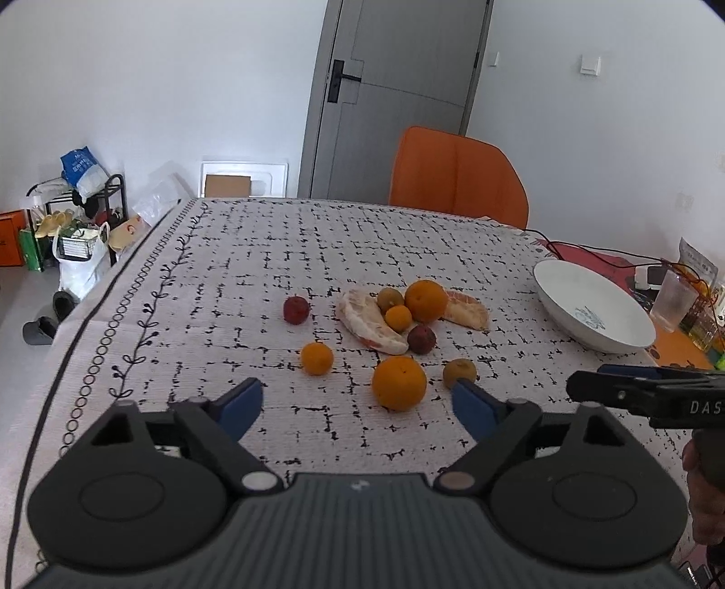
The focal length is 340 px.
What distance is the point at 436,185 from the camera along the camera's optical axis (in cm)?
85.6

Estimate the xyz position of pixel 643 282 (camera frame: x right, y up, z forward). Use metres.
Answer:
(0.652, 0.047, 0.572)

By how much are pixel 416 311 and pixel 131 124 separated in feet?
6.01

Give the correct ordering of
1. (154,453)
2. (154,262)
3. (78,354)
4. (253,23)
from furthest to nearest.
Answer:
(253,23) → (154,262) → (78,354) → (154,453)

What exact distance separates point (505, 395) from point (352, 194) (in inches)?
66.14

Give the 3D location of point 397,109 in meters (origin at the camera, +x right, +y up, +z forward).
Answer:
(0.197, 1.016, 1.567)

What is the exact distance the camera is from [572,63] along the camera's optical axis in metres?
0.88

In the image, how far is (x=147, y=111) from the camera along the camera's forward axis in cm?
126.9

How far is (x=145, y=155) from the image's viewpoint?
1.40 metres

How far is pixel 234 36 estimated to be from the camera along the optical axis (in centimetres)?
117.0

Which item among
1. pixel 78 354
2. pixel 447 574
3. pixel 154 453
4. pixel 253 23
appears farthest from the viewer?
pixel 253 23

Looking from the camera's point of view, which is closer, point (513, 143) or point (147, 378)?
point (147, 378)

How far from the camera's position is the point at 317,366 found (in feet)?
0.81

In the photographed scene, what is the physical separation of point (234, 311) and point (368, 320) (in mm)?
120

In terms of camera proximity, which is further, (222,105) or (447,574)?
(222,105)

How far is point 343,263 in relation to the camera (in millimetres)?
390

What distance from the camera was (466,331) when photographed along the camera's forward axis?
1.085 feet

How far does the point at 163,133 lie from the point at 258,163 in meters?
0.56

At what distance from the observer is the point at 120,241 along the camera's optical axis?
1365 millimetres

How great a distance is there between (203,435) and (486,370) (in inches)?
10.35

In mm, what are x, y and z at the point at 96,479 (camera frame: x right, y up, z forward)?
(-55, -37, 47)

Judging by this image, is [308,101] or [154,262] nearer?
[154,262]

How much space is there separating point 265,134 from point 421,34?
985mm
